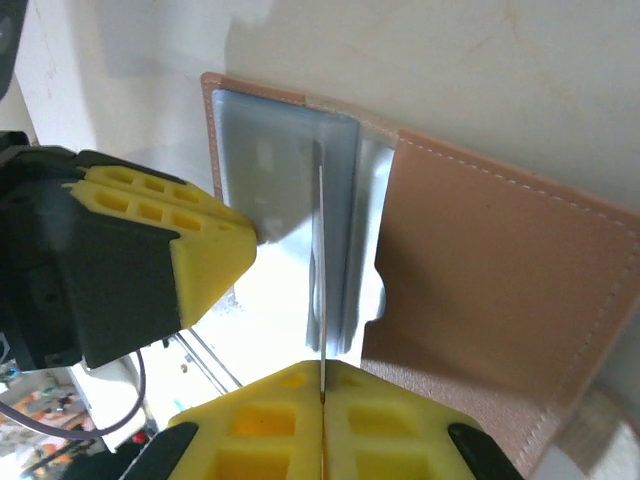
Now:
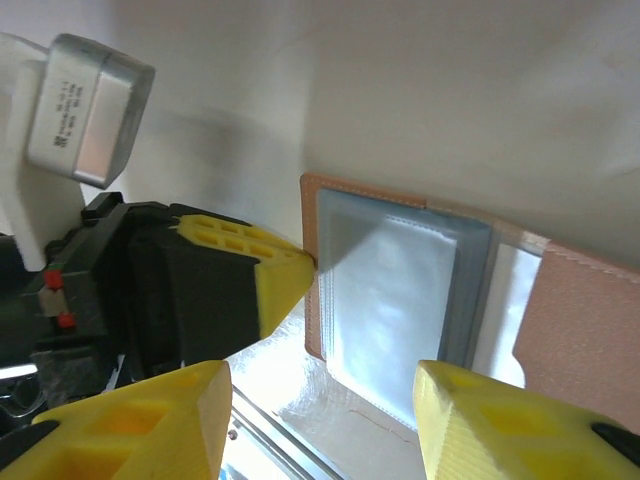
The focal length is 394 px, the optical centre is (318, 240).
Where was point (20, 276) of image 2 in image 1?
out of view
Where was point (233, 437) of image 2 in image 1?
[184, 370]
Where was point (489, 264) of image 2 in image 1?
[350, 160]
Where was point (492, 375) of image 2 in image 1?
[360, 287]
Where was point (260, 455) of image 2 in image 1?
[207, 389]
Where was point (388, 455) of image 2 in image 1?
hidden
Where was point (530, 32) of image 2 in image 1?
out of view
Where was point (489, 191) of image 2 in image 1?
[356, 80]
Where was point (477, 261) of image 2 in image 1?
[338, 156]
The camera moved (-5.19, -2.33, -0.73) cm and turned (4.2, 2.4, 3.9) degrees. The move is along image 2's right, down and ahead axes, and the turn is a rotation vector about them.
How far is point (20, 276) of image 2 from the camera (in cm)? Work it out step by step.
Same point in image 1: out of view, so can't triangulate
Depth by eye ≈ 13.9 cm
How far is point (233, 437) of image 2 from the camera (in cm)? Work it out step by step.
Same point in image 1: (184, 370)
Lens distortion: small
Corrected for the turn = (184, 370) rotated by (-4.2, -2.4, -3.9) degrees = (172, 415)
Disparity in x = 172 − 233 = -61 px
Pixels from centre = 172 − 318 = -146 px
Depth = (focal length × move right − pixels from centre × move ahead) ÷ disparity = (394 × (-5.19) − (-146) × (-0.73)) ÷ (-61) = (-2044.86 − 106.58) ÷ (-61) = -2151.44 ÷ (-61) = 35.3 cm
